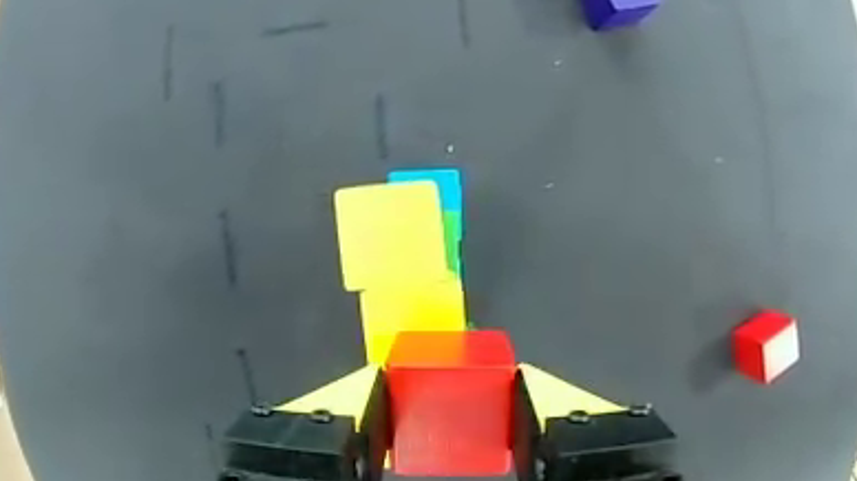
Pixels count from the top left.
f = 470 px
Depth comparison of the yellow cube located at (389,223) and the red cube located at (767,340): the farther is the red cube.
